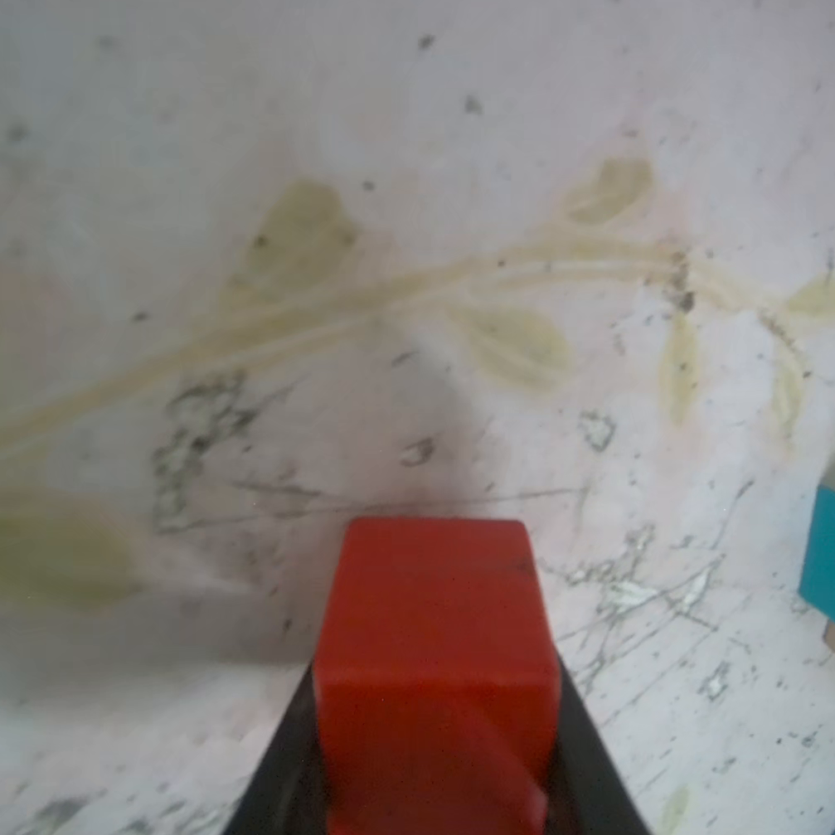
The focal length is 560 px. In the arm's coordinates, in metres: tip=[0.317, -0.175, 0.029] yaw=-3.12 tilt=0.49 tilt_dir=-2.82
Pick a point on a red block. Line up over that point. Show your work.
Red block: pixel (436, 668)
Where the gripper would land: (435, 677)
Error right in the image ~ -0.010 m
Error up in the image ~ 0.024 m
Image right, in the arm's axes = (cos(yaw), sin(yaw)) = (cos(-3.12), sin(-3.12)) = (-1.000, -0.022)
Image up, in the arm's axes = (-sin(yaw), cos(yaw)) = (0.022, -1.000)
Move = error right * image right + error up * image up = -0.010 * (-1.000, -0.022) + 0.024 * (0.022, -1.000) = (0.011, -0.024) m
Goal = tip + move = (0.317, -0.175) + (0.011, -0.024) = (0.328, -0.199) m
Distance to move = sqrt(0.011**2 + (-0.024)**2) = 0.026 m
Lined up to begin with (within 0.02 m)? 0.026 >= 0.02, so no
